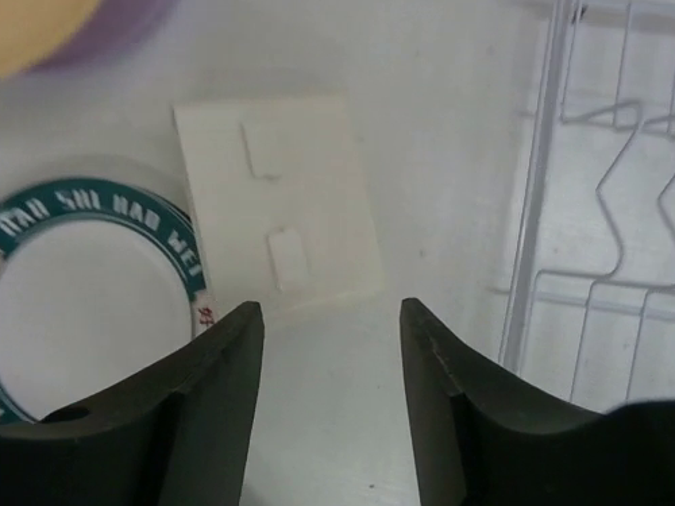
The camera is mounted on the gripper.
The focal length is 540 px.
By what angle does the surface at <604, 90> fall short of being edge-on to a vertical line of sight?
Roughly 90 deg

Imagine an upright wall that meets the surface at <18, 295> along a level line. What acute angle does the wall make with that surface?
Roughly 86 deg

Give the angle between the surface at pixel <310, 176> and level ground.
Roughly 28 deg

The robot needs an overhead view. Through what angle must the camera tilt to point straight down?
Roughly 4 deg

